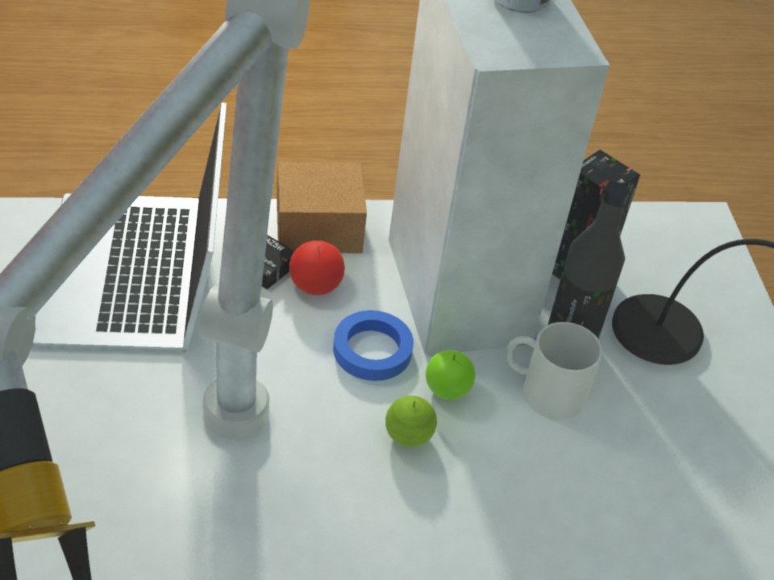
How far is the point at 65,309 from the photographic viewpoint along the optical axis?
64.65 inches

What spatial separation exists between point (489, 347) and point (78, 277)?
1.988ft

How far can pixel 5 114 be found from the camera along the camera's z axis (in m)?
3.018

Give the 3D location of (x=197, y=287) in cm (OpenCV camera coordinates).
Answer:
(-24.9, -0.3, 152.9)

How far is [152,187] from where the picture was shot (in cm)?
287.6

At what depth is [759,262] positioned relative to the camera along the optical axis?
289.6 cm

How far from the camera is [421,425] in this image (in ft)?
4.937

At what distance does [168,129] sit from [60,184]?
1798mm

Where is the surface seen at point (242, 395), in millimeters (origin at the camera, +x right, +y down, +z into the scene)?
(-186, 135, 1491)

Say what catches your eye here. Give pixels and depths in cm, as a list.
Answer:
- laptop (140, 275): 170.4 cm
- mug (555, 382): 155.1 cm

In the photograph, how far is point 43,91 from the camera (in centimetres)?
310.2

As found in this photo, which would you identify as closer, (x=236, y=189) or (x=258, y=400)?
(x=236, y=189)

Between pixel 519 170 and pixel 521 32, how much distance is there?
0.169 meters

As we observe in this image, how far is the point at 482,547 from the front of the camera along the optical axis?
57.00 inches

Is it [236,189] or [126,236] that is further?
[126,236]

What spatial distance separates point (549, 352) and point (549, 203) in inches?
9.57

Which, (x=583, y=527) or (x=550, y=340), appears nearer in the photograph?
(x=583, y=527)

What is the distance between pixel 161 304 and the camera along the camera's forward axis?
5.466ft
